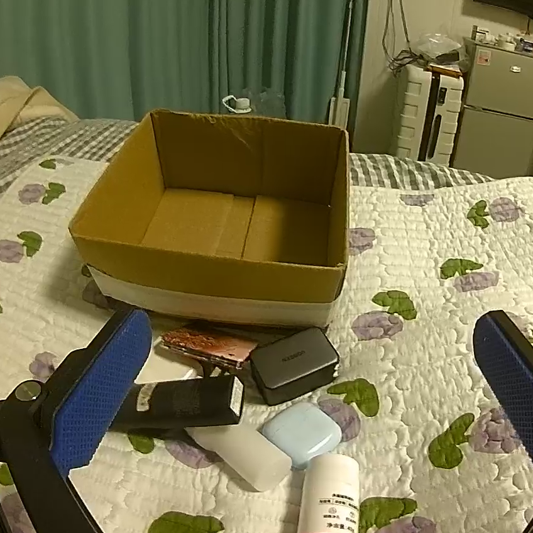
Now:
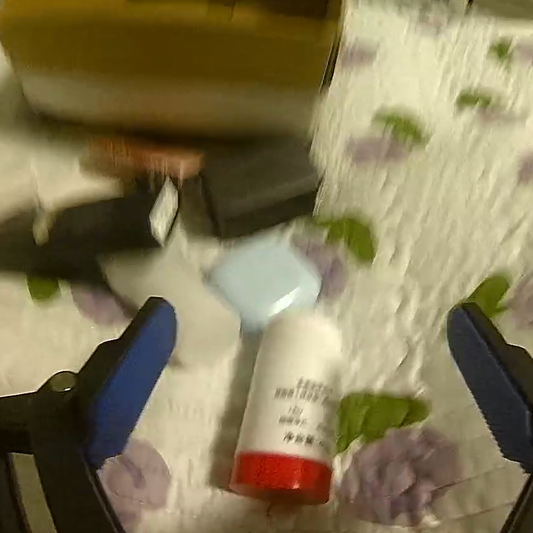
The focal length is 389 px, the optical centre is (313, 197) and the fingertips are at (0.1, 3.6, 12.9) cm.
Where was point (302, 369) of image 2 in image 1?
[335, 487]
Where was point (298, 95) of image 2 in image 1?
[319, 305]
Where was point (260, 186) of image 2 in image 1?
[295, 371]
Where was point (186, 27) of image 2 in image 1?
[232, 261]
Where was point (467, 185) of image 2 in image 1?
[446, 347]
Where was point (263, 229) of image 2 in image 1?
[298, 396]
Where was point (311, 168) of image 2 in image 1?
[330, 352]
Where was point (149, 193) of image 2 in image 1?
[218, 378]
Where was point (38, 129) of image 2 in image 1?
[103, 305]
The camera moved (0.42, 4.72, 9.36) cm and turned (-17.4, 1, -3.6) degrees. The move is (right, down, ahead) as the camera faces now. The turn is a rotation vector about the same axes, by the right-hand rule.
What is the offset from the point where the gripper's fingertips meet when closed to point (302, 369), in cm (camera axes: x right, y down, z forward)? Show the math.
In image 1: (335, 487)
Lens distortion: too large to triangulate
Depth by eye: about 13.4 cm
Right of the camera: about -0.4 cm
Down from the camera: about 6.4 cm
From the fingertips = (right, down, depth) - fingertips = (-0.4, 6.4, 13.4) - (0.1, 3.6, 12.9) = (-0.5, 2.8, 0.5) cm
If I closed now, would that point be between the fingertips? no
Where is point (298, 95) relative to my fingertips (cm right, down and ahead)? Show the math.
In image 1: (319, 305)
Lens distortion: too large to triangulate
Depth by eye: about 20.3 cm
Right of the camera: about -0.8 cm
Down from the camera: about -5.5 cm
From the fingertips = (right, down, depth) - fingertips = (-0.8, -5.5, 20.3) - (0.1, 3.6, 12.9) = (-0.9, -9.1, 7.4) cm
If I closed now, would that point be between the fingertips? no
